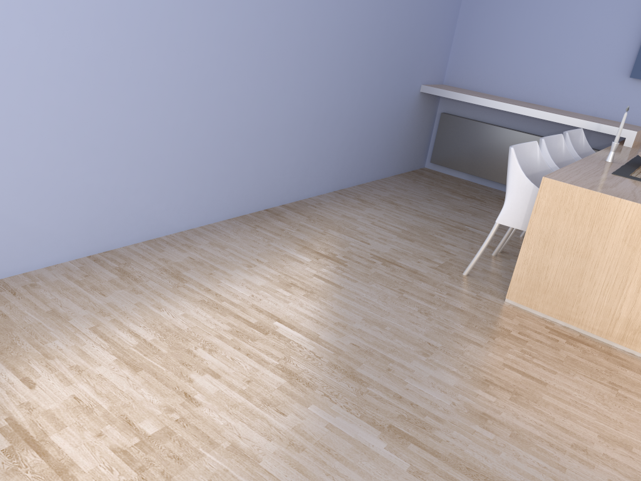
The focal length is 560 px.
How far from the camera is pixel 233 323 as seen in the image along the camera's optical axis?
245cm

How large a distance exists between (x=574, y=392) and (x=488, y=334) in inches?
18.7

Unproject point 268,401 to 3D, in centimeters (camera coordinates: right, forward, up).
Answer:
(-19, 200, -58)

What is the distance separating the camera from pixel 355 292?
2898 mm

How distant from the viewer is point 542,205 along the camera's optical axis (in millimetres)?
2828

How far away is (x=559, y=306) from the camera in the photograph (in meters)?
2.89

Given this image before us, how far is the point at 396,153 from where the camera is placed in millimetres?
5144

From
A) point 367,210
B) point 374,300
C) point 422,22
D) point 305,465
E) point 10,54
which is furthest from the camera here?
point 422,22

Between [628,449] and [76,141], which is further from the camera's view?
[76,141]

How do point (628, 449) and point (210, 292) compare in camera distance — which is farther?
point (210, 292)

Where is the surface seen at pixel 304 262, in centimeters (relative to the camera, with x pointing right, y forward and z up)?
(-9, 315, -13)

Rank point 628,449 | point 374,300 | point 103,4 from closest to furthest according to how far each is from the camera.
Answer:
point 628,449, point 103,4, point 374,300

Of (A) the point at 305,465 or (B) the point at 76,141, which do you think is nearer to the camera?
(A) the point at 305,465

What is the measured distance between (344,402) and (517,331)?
115 cm

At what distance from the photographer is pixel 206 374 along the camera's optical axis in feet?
6.89

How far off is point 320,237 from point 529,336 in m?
1.39

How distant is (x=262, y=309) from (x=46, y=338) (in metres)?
0.91

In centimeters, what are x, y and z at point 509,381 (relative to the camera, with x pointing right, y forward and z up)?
(80, 235, -60)

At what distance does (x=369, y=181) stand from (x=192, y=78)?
7.44 ft

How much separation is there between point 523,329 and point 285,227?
1583 millimetres

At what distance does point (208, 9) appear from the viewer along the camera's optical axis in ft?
9.56

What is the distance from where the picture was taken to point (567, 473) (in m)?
1.89

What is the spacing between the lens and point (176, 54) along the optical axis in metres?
2.85
